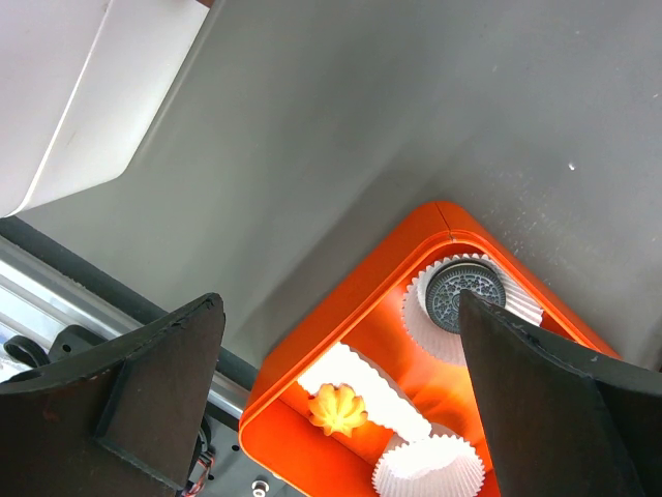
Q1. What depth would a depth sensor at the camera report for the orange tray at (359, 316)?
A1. 19.4 centimetres.

